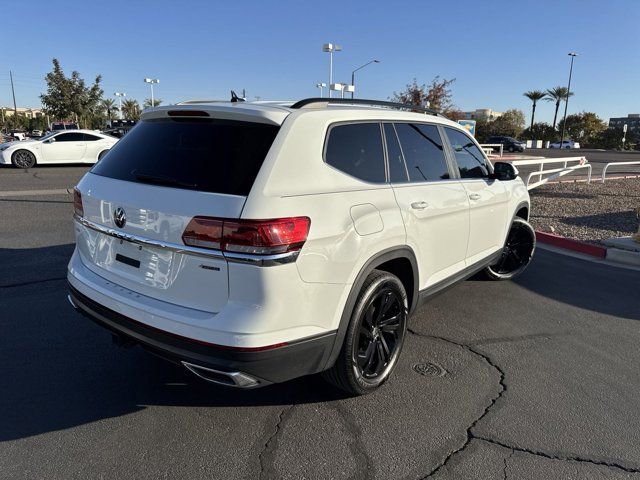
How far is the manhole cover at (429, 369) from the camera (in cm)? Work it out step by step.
Opposite edges: (412, 368), (446, 370)
Actual size ≈ 25.2 cm
Size in the image = sqrt((446 - 412)^2 + (370 - 368)^2) = 34 px
Focal length ≈ 480 px
Distance from the camera = focal length * actual size / size in the image = 480 * 25.2 / 34 = 355.8 cm
